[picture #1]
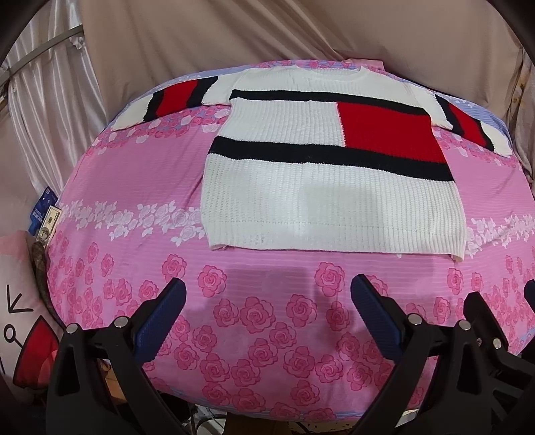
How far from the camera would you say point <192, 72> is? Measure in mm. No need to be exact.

About 415 mm

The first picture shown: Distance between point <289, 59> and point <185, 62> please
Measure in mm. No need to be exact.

About 268 mm

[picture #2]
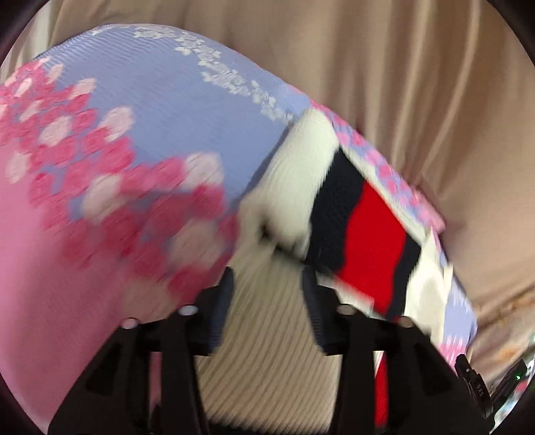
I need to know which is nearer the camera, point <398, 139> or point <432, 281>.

Point <432, 281>

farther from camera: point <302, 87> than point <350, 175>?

Yes

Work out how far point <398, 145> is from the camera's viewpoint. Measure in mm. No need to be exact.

About 314 mm

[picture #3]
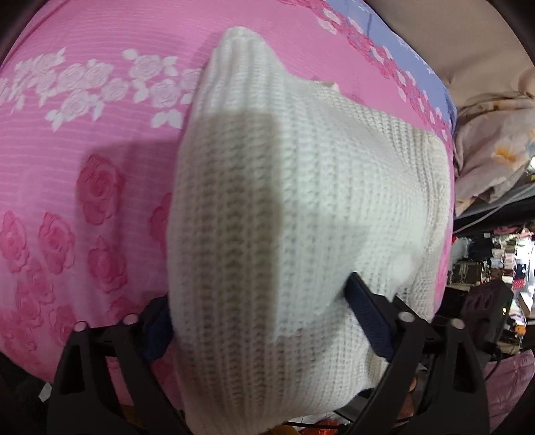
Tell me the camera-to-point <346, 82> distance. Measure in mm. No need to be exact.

About 186 mm

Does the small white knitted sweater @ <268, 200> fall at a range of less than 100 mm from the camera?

Yes

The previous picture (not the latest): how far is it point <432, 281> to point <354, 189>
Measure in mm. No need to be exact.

About 216 mm

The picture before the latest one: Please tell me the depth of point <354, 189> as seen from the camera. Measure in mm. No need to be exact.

About 201 mm

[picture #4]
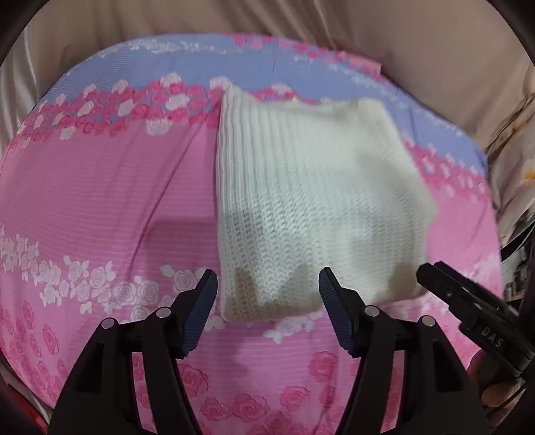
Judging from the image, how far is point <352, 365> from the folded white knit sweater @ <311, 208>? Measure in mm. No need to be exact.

About 165 mm

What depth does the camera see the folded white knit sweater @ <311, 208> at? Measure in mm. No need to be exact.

About 159 mm

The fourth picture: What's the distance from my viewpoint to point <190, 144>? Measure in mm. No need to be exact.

About 215 mm

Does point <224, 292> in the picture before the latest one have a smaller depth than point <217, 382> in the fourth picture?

Yes

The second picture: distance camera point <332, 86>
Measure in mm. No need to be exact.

About 275 mm

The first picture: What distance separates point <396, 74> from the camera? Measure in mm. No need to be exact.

About 387 mm

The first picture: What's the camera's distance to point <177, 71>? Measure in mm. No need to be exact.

About 397 mm

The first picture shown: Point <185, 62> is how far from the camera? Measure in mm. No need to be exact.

About 384 mm

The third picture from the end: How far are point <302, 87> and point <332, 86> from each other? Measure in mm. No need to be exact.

About 51 mm

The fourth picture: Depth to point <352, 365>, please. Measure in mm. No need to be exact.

About 159 mm

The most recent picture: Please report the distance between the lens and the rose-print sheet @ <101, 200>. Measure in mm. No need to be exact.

About 168 mm

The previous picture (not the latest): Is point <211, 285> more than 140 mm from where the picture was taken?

No

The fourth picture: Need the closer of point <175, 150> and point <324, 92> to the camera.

Point <175, 150>

